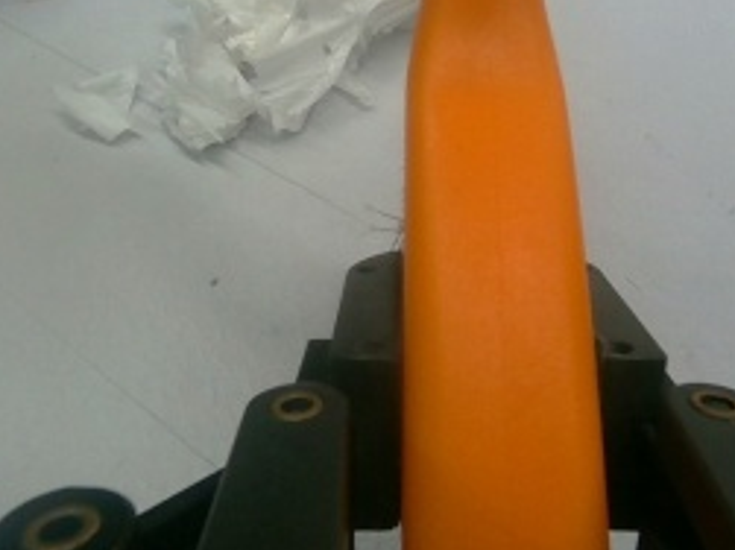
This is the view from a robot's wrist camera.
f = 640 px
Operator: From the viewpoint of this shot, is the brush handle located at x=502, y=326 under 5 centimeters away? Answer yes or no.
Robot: No.
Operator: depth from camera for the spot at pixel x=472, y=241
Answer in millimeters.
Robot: 80
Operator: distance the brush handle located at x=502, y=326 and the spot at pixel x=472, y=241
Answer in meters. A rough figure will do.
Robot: 0.01
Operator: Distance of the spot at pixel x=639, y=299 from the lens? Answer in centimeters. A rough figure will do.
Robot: 19
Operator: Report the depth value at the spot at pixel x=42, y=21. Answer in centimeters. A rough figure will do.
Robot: 31
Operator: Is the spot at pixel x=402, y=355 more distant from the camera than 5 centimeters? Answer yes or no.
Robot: Yes.
